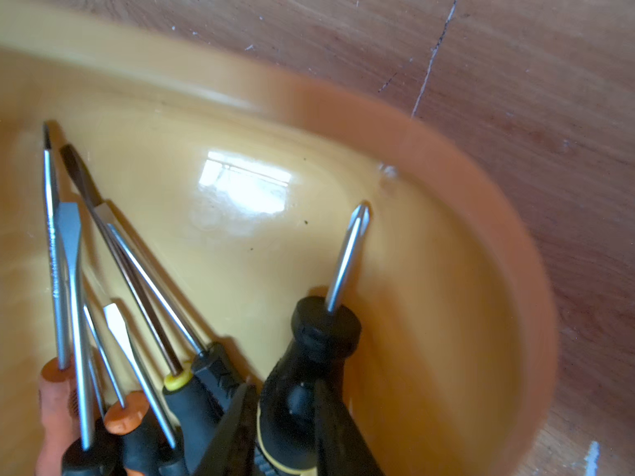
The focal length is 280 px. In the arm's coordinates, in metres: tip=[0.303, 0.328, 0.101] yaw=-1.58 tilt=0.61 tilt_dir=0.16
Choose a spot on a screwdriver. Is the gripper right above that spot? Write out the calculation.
Screwdriver: pixel (58, 376)
Spot straight below the gripper: (302, 347)
Error right in the picture: about -0.110 m
Error up in the picture: about -0.004 m
Picture right, in the arm's axes = (cos(yaw), sin(yaw)) = (cos(-1.58), sin(-1.58)) = (-0.009, -1.000)
Picture up, in the arm's axes = (-sin(yaw), cos(yaw)) = (1.000, -0.009)
Move = error right * picture right + error up * picture up = -0.110 * (-0.009, -1.000) + (-0.004) * (1.000, -0.009) = (-0.003, 0.110) m
Target = tip + move = (0.303, 0.328) + (-0.003, 0.110) = (0.300, 0.438) m
Length of the move = sqrt((-0.003)^2 + 0.110^2) = 0.110 m
Lined up (within 0.02 m)? 0.110 >= 0.02, so no
